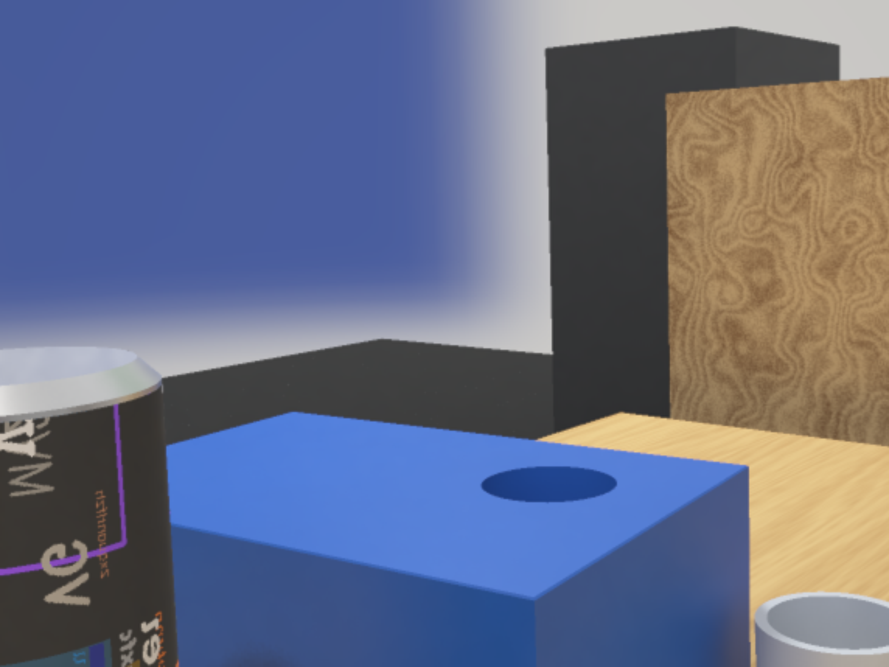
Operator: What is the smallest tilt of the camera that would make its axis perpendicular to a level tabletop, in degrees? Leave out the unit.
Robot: 82
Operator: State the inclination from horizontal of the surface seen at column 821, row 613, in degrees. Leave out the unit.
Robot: 89
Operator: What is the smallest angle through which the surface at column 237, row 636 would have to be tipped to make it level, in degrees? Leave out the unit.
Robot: 90
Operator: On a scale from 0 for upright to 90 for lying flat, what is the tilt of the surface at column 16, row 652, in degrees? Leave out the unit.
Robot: 0
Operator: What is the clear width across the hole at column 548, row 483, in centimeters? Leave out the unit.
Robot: 3.9
